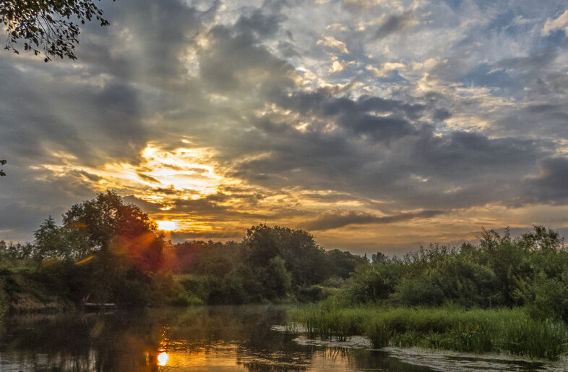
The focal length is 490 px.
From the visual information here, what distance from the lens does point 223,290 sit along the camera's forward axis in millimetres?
62273

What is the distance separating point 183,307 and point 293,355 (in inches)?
1558

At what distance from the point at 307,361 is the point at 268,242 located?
209 feet

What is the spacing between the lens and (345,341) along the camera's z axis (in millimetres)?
18378

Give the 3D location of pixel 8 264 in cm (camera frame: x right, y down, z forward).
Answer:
(-2236, 654, 4221)

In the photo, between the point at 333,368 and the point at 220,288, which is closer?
the point at 333,368

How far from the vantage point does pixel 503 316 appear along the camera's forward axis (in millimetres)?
15813

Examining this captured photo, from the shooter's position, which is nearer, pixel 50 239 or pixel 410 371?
pixel 410 371

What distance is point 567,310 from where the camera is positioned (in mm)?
14475

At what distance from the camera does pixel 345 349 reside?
1664 centimetres

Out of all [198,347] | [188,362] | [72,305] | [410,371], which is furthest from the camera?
[72,305]

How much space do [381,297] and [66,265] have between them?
99.6ft

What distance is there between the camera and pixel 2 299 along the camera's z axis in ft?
112

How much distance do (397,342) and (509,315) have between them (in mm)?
3980

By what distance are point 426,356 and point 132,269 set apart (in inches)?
1644

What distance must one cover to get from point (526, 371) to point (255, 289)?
57.7 metres

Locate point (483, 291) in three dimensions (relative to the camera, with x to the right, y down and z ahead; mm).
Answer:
(8849, 4668, 20698)

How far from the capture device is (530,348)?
12681 mm

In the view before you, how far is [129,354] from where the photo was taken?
1643 cm

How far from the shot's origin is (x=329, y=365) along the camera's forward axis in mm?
13270

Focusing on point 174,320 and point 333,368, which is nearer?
point 333,368

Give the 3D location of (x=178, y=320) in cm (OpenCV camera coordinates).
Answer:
(-709, 921, 3358)

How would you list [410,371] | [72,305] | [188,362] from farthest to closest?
[72,305], [188,362], [410,371]
